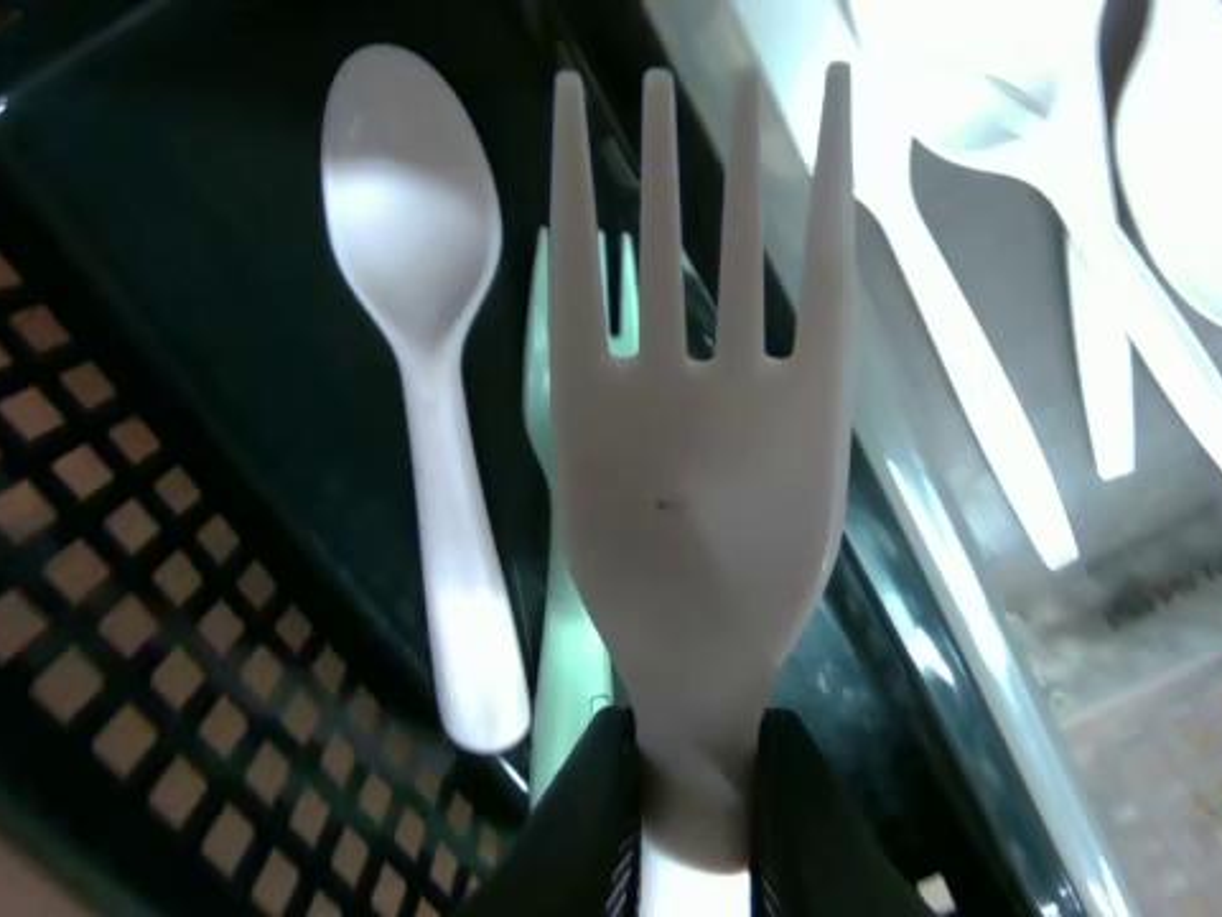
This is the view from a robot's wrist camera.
**Question:** Would sliding the white handle @ (484, 711) rightward in the image start closing the horizontal gap to the white spoon @ (1011, 118)?
**Answer:** yes

**Question:** If this photo were printed on thin paper and held up to a light, would the white handle @ (484, 711) look to the left or right of the white spoon @ (1011, 118) when seen from the front?
**Answer:** left

